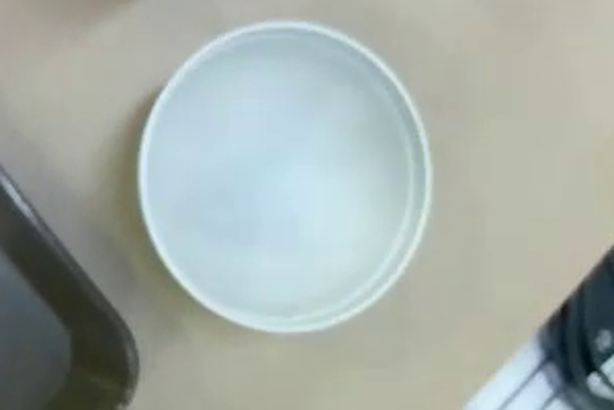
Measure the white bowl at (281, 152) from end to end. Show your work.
Physical size: about 12.2 cm
Endpoints: (285, 23), (285, 331)
Size in the image = 331 - 23 = 308 px
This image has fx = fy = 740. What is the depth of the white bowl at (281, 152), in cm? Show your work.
Distance from the camera = focal length * physical size / size in the image = 740 * 12.2 / 308 = 29.3 cm
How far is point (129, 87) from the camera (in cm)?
28.9
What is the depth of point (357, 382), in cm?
33.0
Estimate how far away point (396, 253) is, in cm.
31.6
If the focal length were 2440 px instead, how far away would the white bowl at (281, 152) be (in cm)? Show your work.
Distance from the camera = focal length * physical size / size in the image = 2440 * 12.2 / 308 = 96.6 cm
